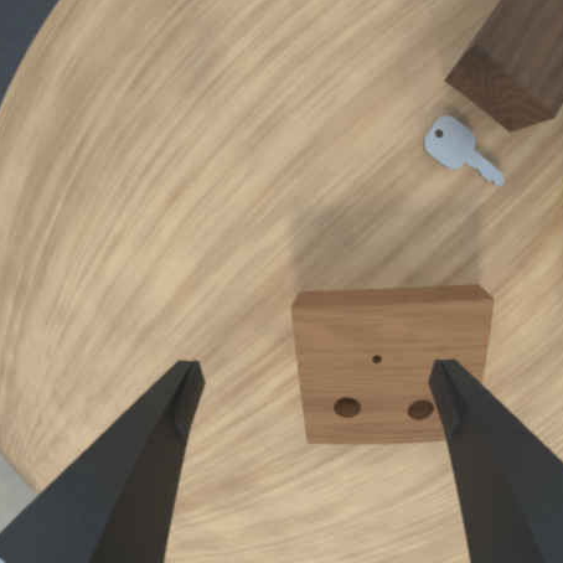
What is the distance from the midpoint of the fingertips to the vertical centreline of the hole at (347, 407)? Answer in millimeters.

41

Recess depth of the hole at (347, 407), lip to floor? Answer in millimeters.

12

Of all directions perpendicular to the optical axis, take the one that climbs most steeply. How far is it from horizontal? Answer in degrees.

22

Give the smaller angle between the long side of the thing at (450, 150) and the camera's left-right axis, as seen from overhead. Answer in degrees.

31

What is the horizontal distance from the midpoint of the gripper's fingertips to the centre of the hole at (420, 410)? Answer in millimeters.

63

